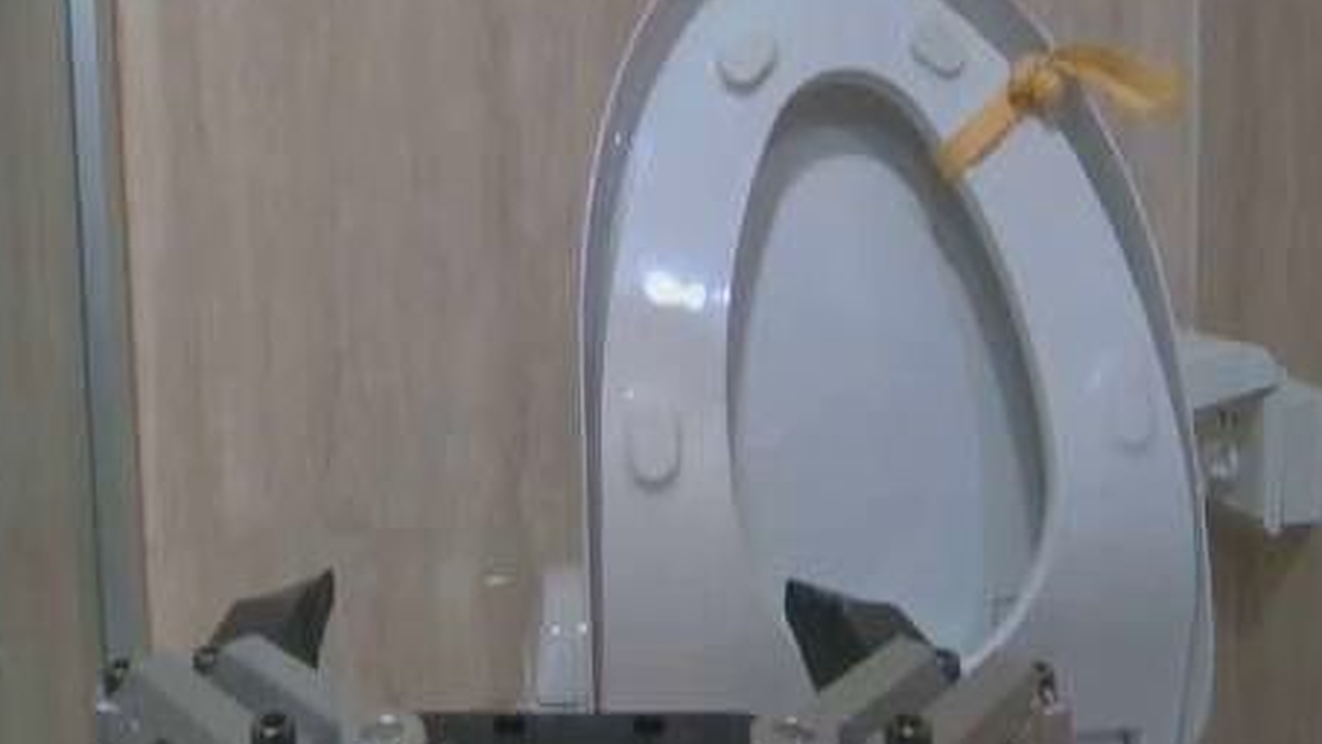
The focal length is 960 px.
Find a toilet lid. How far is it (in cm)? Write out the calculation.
Position in the image: (882, 380)
Endpoints: (585, 347), (1168, 347)
Span in pixels = 1168 - 585 = 583 px
Physical span ~ 36.3 cm
Distance = focal length * physical span / span in pixels = 960 * 36.3 / 583 = 59.8 cm
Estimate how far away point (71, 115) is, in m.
0.85
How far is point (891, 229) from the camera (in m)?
0.65
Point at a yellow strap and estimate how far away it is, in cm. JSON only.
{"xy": [973, 135], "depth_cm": 61.4}
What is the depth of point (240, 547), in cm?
91.7
